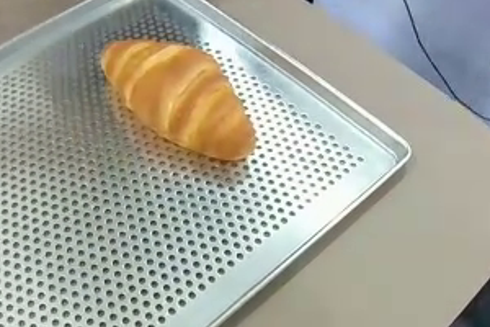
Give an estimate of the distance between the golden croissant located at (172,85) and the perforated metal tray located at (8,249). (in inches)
6.0 inches

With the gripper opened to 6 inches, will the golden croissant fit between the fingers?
Yes

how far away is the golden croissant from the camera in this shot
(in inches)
15.2 inches

